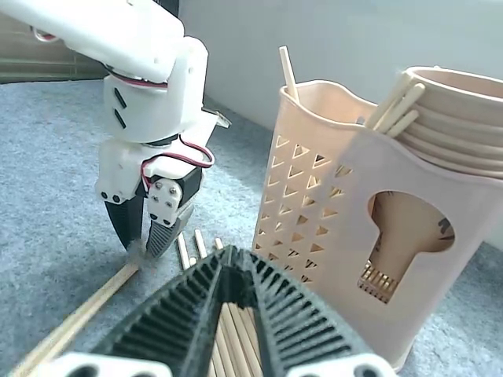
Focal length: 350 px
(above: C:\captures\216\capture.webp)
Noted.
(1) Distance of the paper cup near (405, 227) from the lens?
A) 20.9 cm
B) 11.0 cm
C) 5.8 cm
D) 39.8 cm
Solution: A
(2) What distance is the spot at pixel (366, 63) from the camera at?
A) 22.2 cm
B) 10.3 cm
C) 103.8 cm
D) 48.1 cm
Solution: D
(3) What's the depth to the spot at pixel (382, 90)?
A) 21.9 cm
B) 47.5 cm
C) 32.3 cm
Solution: B
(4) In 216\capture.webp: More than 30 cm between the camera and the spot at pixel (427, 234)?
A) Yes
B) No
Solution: B
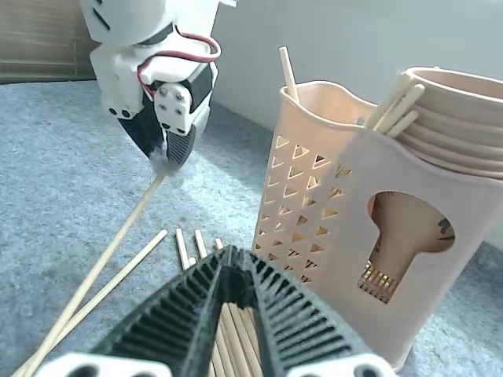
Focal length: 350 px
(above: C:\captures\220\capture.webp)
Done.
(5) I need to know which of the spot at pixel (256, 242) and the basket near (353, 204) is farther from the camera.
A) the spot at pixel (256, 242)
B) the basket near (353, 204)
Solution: A
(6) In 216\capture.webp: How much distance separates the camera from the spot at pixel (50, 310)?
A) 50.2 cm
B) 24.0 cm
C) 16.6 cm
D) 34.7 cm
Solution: B
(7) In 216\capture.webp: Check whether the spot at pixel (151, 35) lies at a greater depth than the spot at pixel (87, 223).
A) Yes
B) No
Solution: B
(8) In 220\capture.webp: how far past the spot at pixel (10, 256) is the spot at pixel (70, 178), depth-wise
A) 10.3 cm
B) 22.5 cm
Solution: A
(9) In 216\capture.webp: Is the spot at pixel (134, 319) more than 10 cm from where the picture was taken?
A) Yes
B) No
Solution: B
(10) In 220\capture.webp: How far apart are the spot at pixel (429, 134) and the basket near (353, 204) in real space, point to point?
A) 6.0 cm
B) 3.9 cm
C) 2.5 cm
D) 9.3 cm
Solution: A
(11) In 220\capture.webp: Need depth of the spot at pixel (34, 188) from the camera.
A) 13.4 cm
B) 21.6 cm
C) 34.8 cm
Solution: C
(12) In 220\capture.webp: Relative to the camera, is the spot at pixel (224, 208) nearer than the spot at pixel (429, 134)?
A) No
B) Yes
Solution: A
